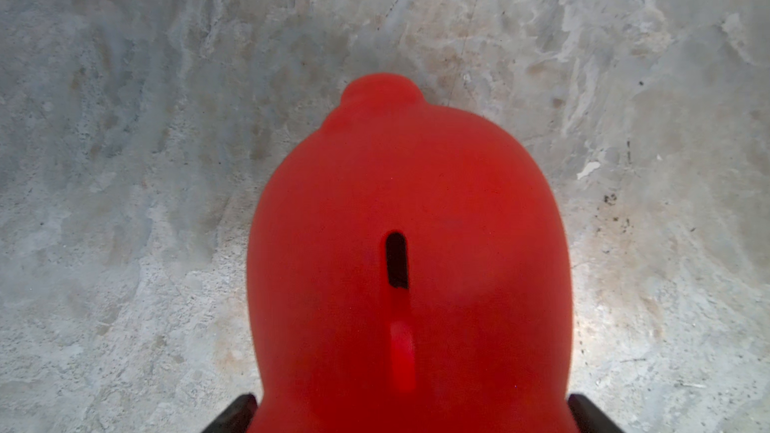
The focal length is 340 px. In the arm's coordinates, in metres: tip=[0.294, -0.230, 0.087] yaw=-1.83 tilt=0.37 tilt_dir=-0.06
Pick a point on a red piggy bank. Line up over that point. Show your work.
Red piggy bank: pixel (370, 268)
Where the gripper would land: (419, 302)
Offset right in the picture: about -0.006 m
Offset up in the picture: about 0.043 m
Picture right, in the arm's axes = (cos(yaw), sin(yaw)) = (cos(-1.83), sin(-1.83)) = (-0.256, -0.967)
Picture up, in the arm's axes = (-sin(yaw), cos(yaw)) = (0.967, -0.256)
Move = offset right * picture right + offset up * picture up = -0.006 * (-0.256, -0.967) + 0.043 * (0.967, -0.256) = (0.043, -0.005) m
New position = tip + move = (0.294, -0.230) + (0.043, -0.005) = (0.337, -0.235) m
Length of the move = sqrt(0.043^2 + (-0.005)^2) = 0.043 m
Lined up already (within 0.02 m)? 0.043 >= 0.02, so no
